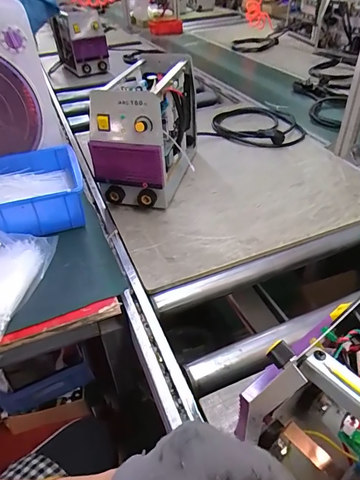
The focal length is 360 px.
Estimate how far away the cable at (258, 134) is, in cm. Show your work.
Endpoints: (212, 120), (305, 133)
True span ≈ 28.7 cm
Apparent span = sqrt((305 - 212)^2 + (133 - 120)^2) = 94 px
Distance = focal length * true span / apparent span = 360 * 28.7 / 94 = 109.9 cm
